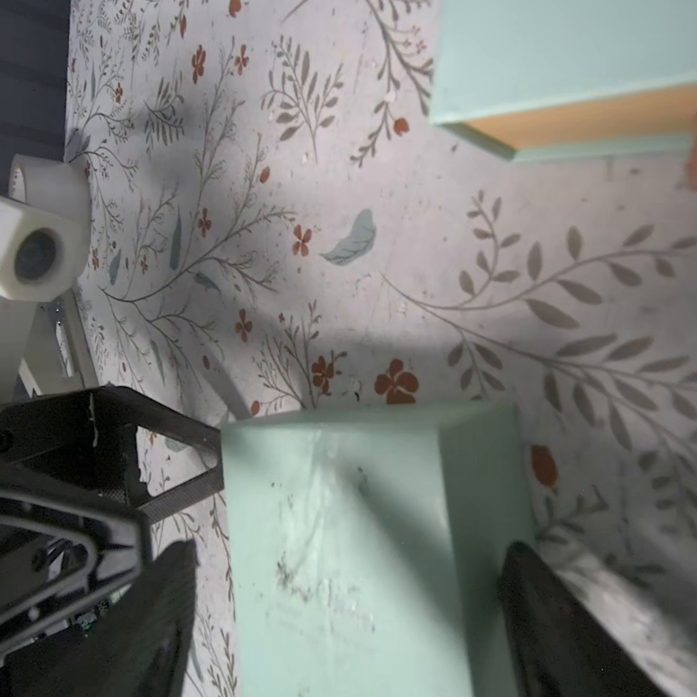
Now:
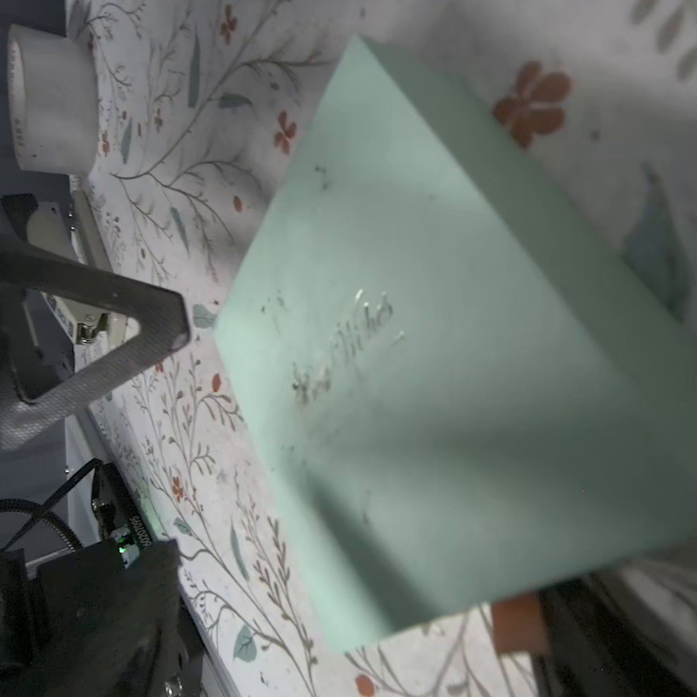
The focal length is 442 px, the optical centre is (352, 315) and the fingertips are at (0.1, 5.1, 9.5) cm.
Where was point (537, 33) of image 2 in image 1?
[400, 343]
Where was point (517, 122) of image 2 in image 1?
[389, 393]
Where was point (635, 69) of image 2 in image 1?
[450, 393]
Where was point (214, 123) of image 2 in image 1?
[190, 290]
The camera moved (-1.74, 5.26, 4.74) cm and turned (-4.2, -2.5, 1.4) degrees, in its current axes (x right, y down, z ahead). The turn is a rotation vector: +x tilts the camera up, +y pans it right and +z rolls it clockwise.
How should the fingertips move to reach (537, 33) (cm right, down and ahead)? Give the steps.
In image 1: (400, 343)
Lens distortion: small, but non-square pixels can throw off triangulation
Estimated depth ≈ 9.3 cm
Right of the camera ≈ 3.9 cm
Down from the camera ≈ -5.5 cm
Offset = (right, down, depth) − fingertips = (3.9, -5.5, 9.3) − (0.1, 5.1, 9.5) = (3.8, -10.6, -0.2) cm
If I closed now, would that point be between the fingertips? no
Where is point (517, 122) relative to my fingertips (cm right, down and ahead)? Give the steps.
In image 1: (389, 393)
Lens distortion: small, but non-square pixels can throw off triangulation
Estimated depth ≈ 9.7 cm
Right of the camera ≈ 3.6 cm
Down from the camera ≈ -4.0 cm
Offset = (right, down, depth) − fingertips = (3.6, -4.0, 9.7) − (0.1, 5.1, 9.5) = (3.5, -9.1, 0.2) cm
If I closed now, would that point be between the fingertips? no
